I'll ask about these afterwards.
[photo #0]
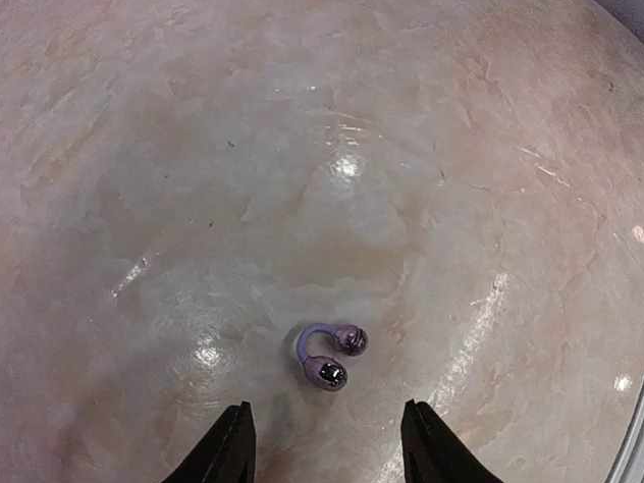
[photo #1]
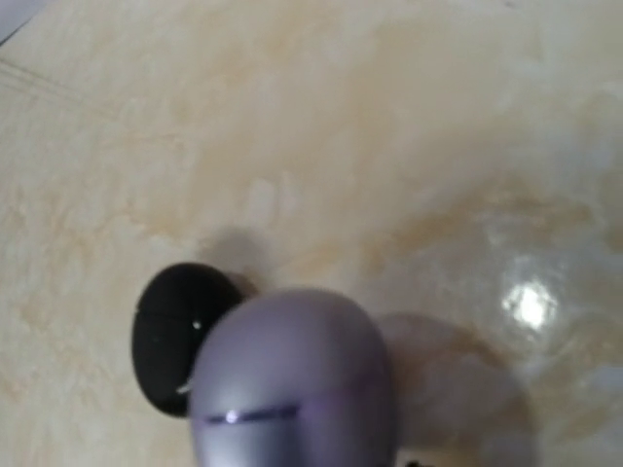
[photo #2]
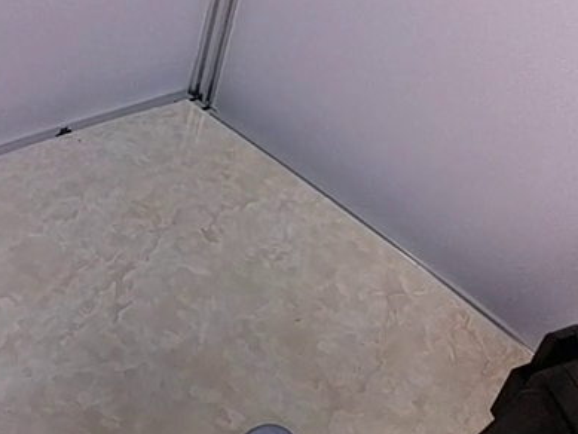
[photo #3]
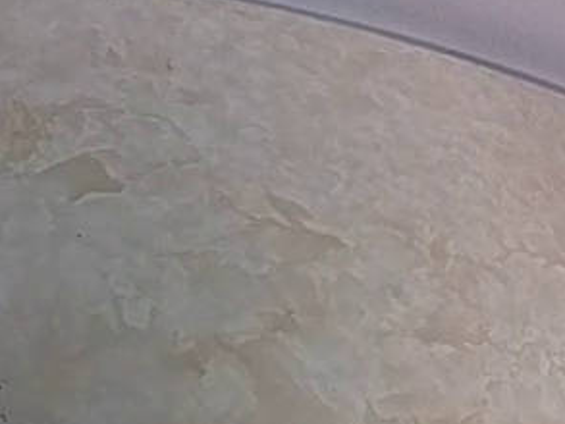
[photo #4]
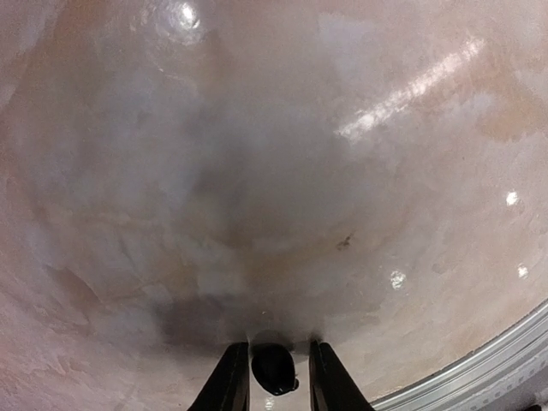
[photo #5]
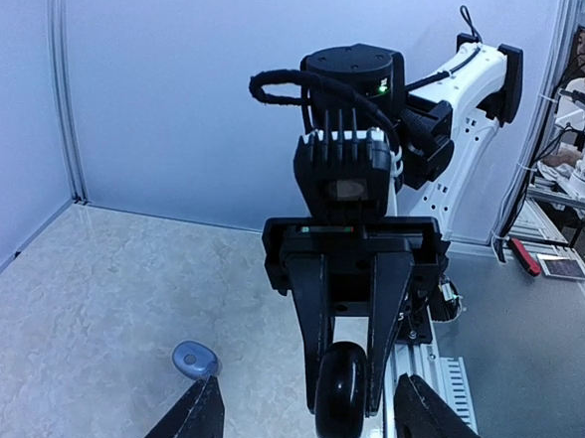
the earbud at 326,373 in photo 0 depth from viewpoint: 5.5 inches.
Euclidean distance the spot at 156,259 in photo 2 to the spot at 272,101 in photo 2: 14.0 inches.
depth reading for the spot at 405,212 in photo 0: 6.9 inches.
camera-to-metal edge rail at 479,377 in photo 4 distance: 5.3 inches.
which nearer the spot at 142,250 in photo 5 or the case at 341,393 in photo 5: The case at 341,393 in photo 5.
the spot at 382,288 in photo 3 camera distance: 14.3 inches.
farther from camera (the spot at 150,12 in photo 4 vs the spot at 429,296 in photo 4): The spot at 429,296 in photo 4.
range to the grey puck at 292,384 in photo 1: 3.3 inches.
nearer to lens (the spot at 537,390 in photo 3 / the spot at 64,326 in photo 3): The spot at 64,326 in photo 3.
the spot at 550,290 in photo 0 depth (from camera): 6.8 inches.
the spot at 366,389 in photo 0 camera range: 5.8 inches.
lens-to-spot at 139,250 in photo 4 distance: 2.8 inches.
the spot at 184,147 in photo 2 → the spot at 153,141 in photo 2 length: 1.6 inches.
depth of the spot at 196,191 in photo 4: 2.5 inches.
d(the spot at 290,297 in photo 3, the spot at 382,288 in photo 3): 2.3 inches.
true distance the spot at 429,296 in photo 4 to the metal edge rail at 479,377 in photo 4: 4.6 inches.
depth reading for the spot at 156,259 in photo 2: 19.3 inches.
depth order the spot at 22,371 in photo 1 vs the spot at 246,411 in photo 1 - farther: The spot at 22,371 in photo 1.
